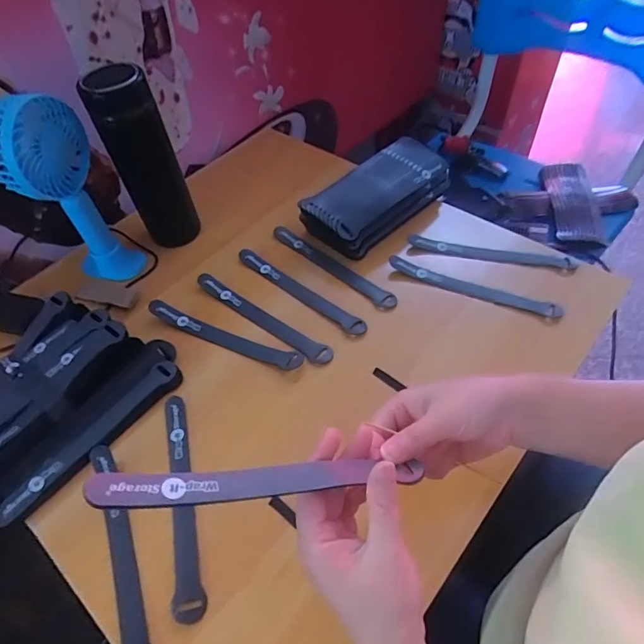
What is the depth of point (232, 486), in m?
0.267
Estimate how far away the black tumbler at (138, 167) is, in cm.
55.3
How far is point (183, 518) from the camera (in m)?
0.401
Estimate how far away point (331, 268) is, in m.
0.556
